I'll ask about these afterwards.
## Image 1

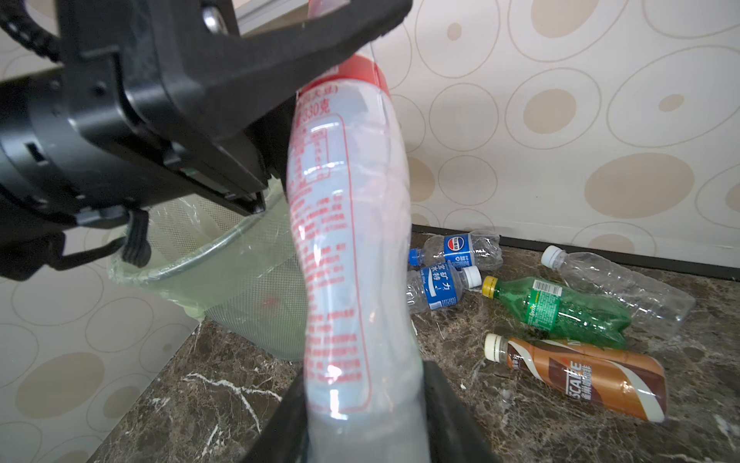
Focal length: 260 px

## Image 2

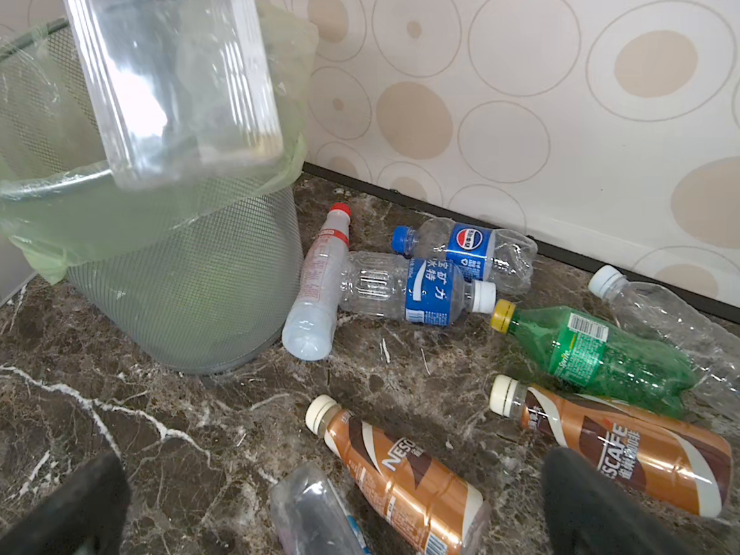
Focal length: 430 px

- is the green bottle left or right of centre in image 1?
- Right.
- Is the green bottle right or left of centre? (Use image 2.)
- Right.
